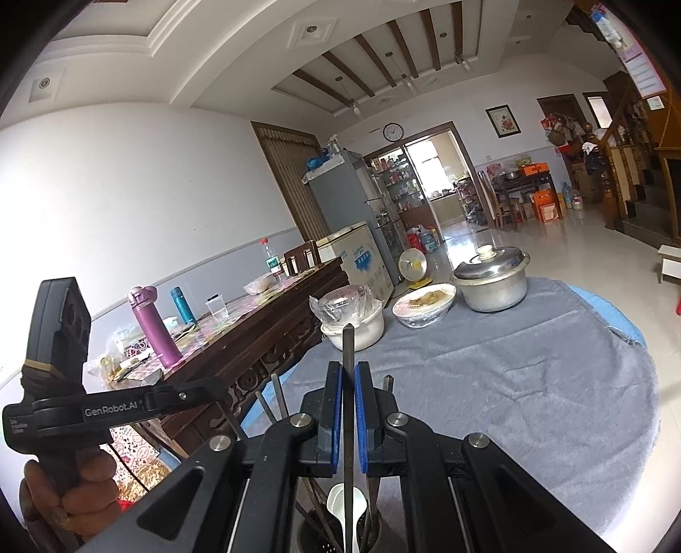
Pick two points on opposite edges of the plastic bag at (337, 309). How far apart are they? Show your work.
Real size ~ 15.7 cm
Edges: (317, 316), (373, 299)
Size in the image = sqrt((373 - 317)**2 + (316 - 299)**2) = 59 px
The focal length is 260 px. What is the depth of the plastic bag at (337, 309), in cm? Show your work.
Depth = focal length * real size / size in the image = 260 * 15.7 / 59 = 69.2 cm
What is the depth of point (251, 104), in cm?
219.9
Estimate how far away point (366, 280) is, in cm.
235.6
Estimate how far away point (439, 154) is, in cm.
405.9
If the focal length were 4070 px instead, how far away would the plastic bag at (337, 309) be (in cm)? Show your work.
Depth = focal length * real size / size in the image = 4070 * 15.7 / 59 = 1083.0 cm
